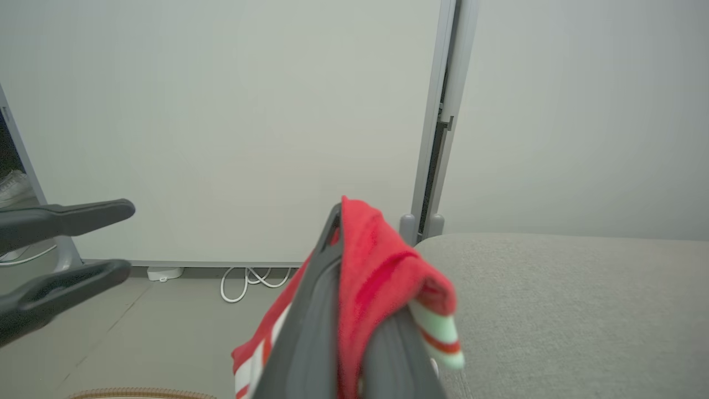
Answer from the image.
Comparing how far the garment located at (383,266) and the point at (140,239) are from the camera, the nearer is the garment located at (383,266).
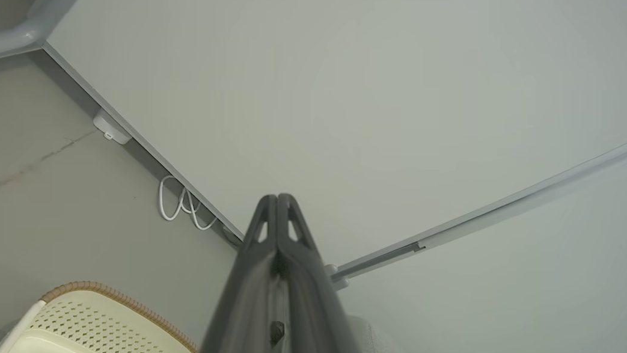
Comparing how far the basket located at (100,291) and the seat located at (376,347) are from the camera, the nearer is the basket.
